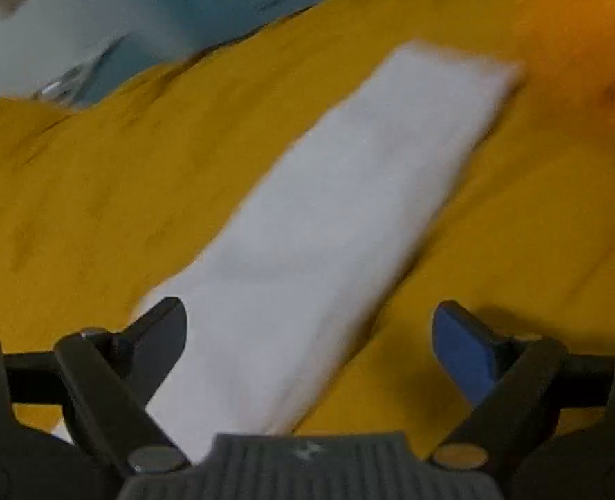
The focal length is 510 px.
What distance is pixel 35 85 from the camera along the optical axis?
5.331 ft

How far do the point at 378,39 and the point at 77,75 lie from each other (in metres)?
1.361

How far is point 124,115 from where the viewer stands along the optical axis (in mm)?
677

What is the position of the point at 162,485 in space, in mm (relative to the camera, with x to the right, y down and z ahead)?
(-17, 28, 54)

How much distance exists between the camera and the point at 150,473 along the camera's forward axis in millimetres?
57

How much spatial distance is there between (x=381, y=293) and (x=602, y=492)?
172 millimetres

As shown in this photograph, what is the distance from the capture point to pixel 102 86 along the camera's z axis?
1423mm

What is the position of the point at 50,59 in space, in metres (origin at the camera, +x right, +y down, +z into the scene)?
(-0.942, -0.666, 1.629)

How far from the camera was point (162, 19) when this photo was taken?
6.008 feet

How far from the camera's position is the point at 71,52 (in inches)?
65.69

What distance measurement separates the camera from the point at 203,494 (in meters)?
0.054

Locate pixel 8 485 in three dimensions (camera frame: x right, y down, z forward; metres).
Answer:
(-0.036, 0.029, 0.050)

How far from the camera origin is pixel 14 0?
147.9 centimetres

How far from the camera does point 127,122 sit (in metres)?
0.646
